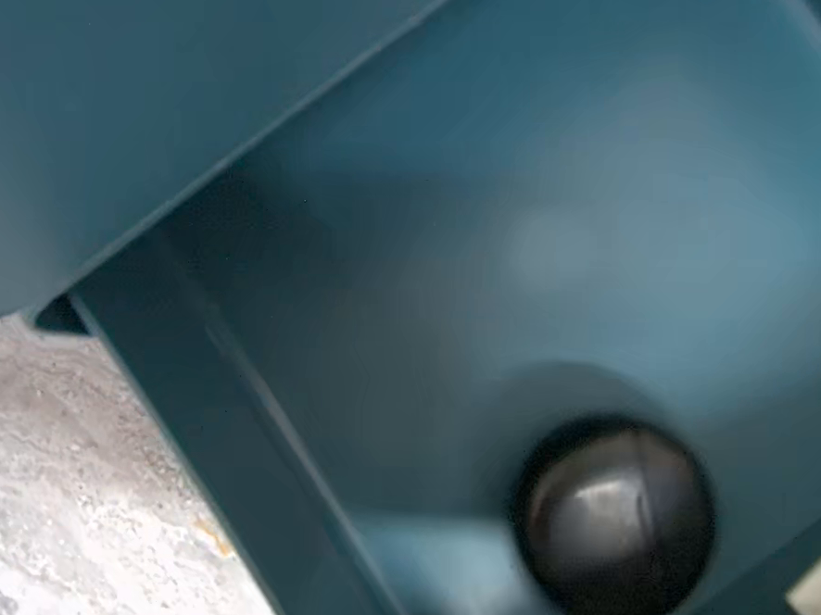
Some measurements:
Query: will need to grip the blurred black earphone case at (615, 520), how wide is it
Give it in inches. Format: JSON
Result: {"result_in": 1.8}
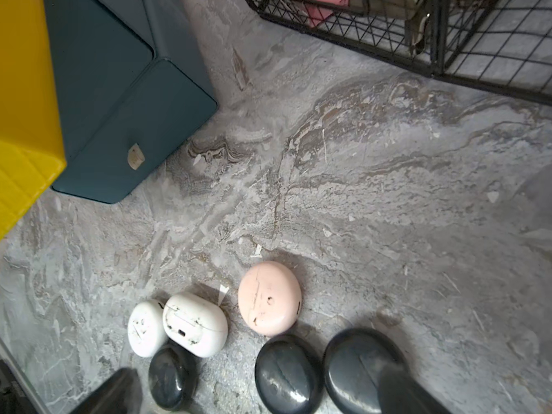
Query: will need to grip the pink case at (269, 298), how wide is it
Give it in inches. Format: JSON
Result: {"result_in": 1.9}
